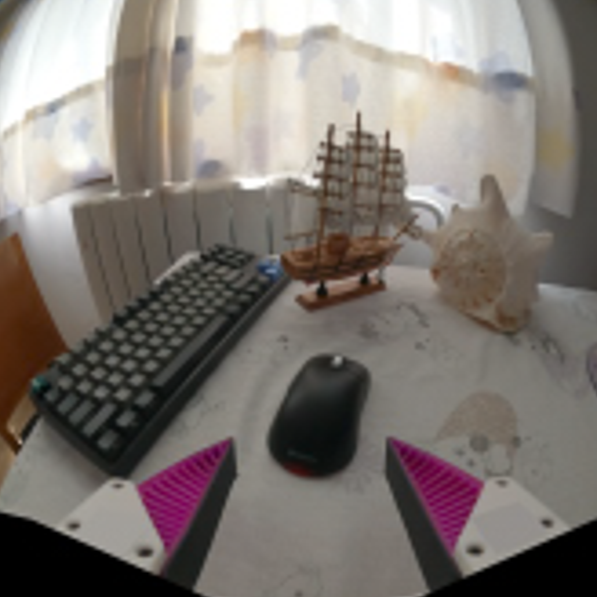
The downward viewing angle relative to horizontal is 30 degrees.
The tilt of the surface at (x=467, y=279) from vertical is 6 degrees.
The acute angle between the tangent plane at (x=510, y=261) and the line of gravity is 24 degrees.
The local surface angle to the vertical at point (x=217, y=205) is 0 degrees.
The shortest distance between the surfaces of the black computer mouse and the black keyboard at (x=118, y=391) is 7.8 cm.
